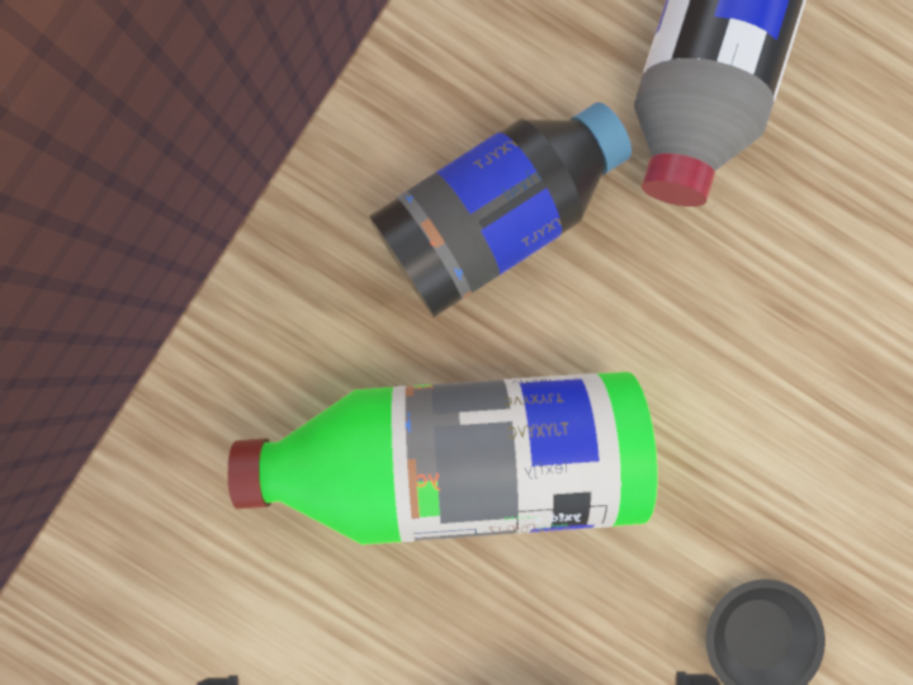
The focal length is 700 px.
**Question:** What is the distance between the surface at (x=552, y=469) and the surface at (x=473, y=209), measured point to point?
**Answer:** about 11.1 centimetres

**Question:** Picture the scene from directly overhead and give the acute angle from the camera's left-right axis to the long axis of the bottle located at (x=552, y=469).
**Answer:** about 4 degrees

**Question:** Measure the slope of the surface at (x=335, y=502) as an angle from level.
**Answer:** about 37 degrees

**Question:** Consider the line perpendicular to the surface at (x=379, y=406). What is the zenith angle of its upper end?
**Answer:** about 53 degrees

